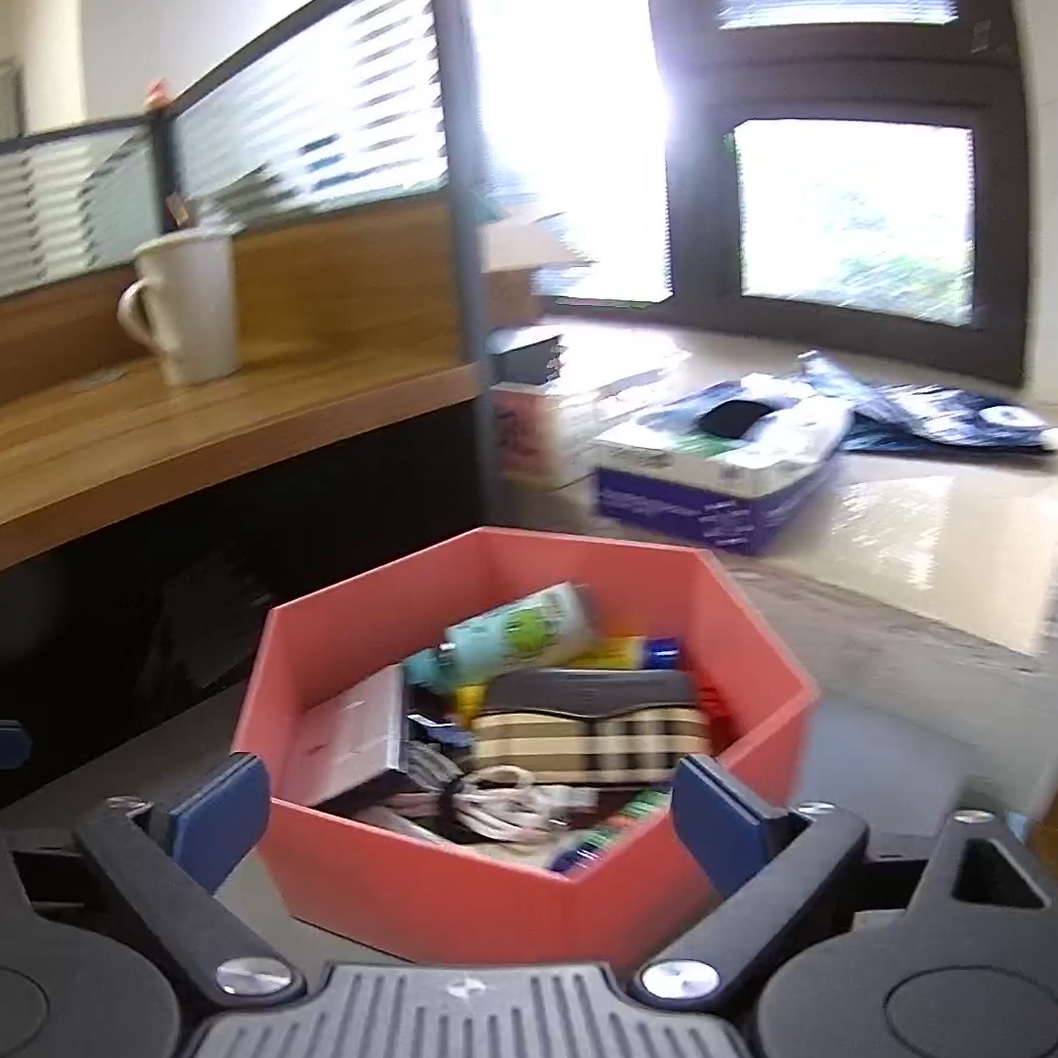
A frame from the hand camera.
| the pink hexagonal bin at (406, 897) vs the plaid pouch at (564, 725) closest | The pink hexagonal bin |
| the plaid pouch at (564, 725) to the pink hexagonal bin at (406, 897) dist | 11.5 centimeters |
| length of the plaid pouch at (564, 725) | 10.8 centimeters |
